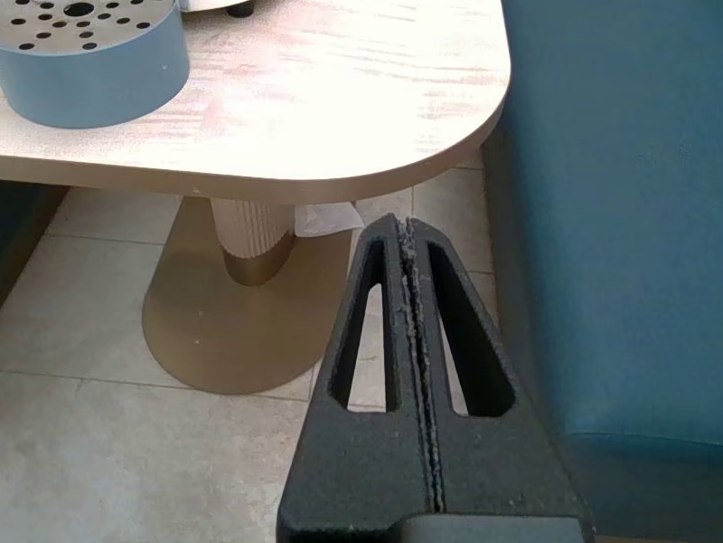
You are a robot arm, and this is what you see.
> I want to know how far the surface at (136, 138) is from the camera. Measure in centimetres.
Along the camera's viewing axis, the surface at (136, 138) is 34.5 cm out.
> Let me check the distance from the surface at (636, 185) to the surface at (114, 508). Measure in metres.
The actual distance between the surface at (636, 185) and the surface at (114, 508) is close to 0.887 m.
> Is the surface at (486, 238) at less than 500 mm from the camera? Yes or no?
no
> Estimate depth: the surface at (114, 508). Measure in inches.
The range from the camera to the surface at (114, 508) is 34.8 in.
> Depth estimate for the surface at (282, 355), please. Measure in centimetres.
The estimated depth of the surface at (282, 355) from the camera is 106.9 cm.
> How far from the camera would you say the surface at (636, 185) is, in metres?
Seen from the camera, the surface at (636, 185) lies at a depth of 0.768 m.
